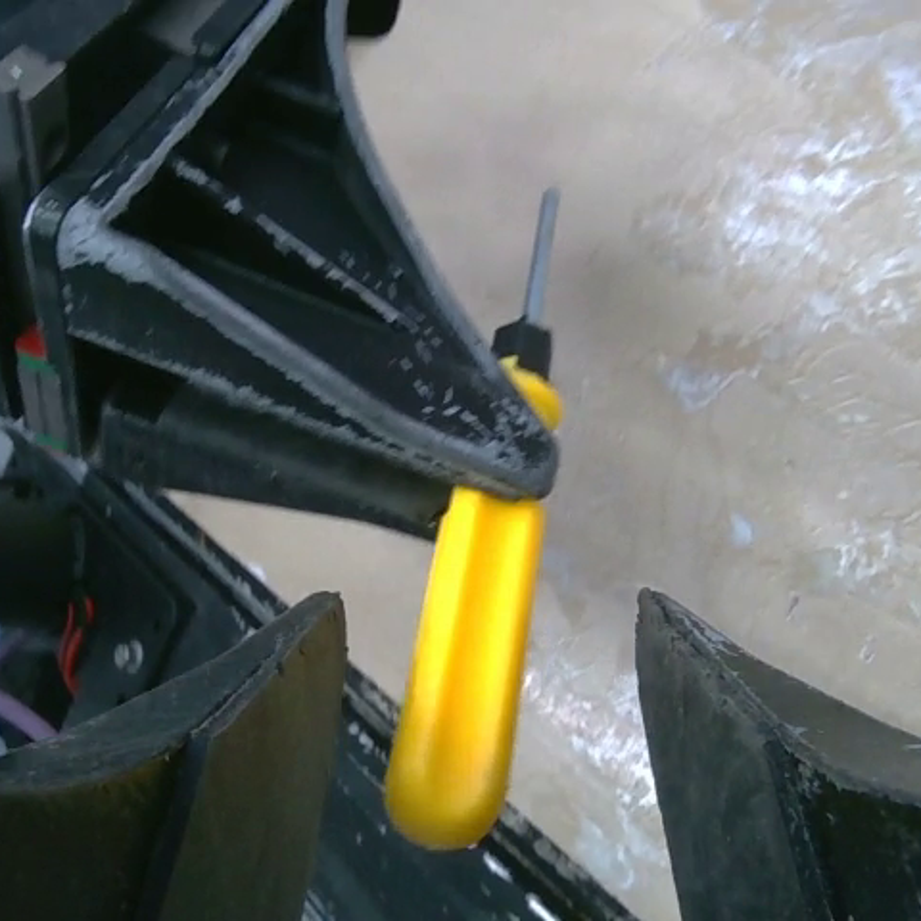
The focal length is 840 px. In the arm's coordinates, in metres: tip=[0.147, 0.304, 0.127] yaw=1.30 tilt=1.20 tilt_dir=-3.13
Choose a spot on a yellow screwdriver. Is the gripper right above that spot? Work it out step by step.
Yellow screwdriver: pixel (471, 634)
Spot straight below the gripper: (486, 619)
Error right in the image: about 0.012 m
Error up in the image: about -0.005 m
Image right, in the arm's axes = (cos(yaw), sin(yaw)) = (cos(1.30), sin(1.30)) = (0.267, 0.964)
Image up, in the arm's axes = (-sin(yaw), cos(yaw)) = (-0.964, 0.267)
Move = error right * image right + error up * image up = 0.012 * (0.267, 0.964) + (-0.005) * (-0.964, 0.267) = (0.008, 0.010) m
Target = tip + move = (0.147, 0.304) + (0.008, 0.010) = (0.155, 0.314) m
Length of the move = sqrt(0.008^2 + 0.010^2) = 0.013 m
Lined up (within 0.02 m)? 0.013 < 0.02, so yes
